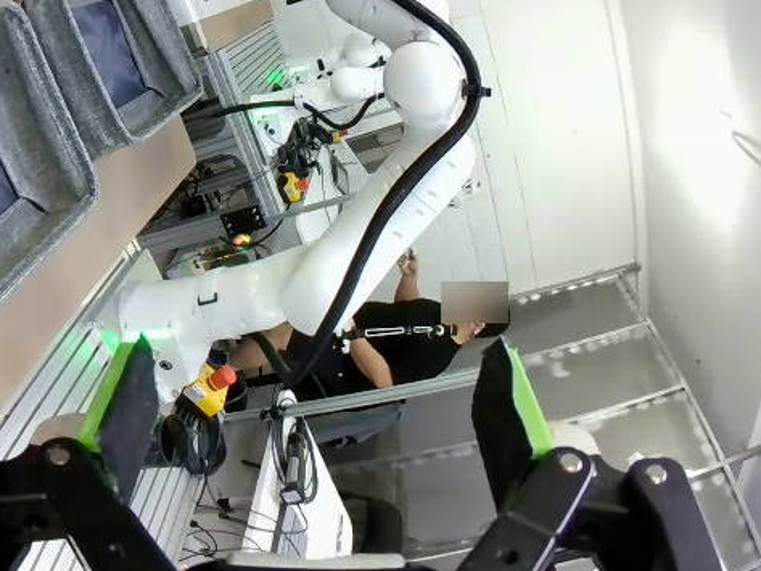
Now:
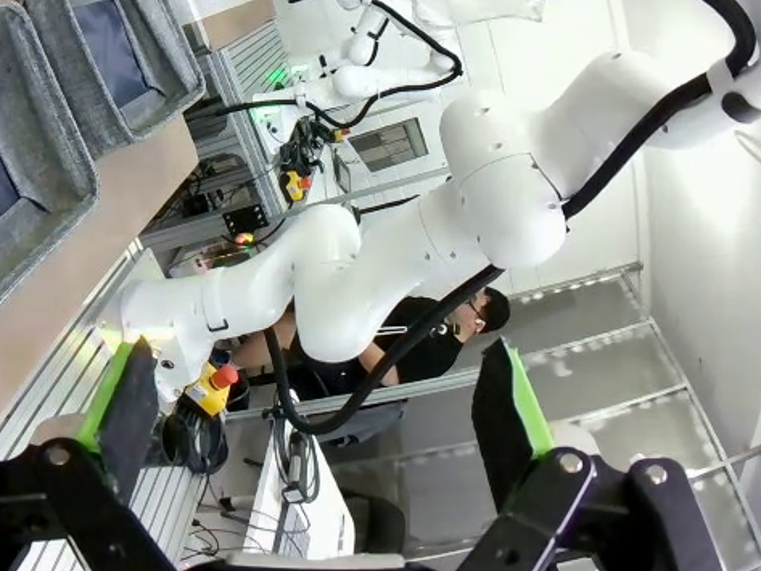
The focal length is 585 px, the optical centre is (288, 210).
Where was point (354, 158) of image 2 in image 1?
[352, 159]
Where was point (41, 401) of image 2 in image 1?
[39, 401]
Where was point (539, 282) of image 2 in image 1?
[536, 283]
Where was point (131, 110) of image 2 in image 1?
[129, 110]
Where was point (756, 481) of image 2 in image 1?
[755, 482]
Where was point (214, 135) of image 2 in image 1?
[212, 137]
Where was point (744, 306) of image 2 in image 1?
[741, 306]
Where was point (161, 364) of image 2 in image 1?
[159, 364]
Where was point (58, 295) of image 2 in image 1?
[57, 295]
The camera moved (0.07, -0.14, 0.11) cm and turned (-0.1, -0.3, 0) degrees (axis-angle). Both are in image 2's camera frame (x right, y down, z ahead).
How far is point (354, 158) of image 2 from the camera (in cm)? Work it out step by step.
Match in image 1: (352, 159)
Lens distortion: small
With the camera's turn undone = (352, 159) rotated by (0.1, 0.3, 0) degrees = (355, 158)
Shift in x = 355 - 354 = 1 px, too small to triangulate
Estimated depth ≈ 318.8 cm
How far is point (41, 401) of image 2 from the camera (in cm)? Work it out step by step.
Match in image 1: (39, 401)
Lens distortion: too large to triangulate
Estimated depth ≈ 69.5 cm
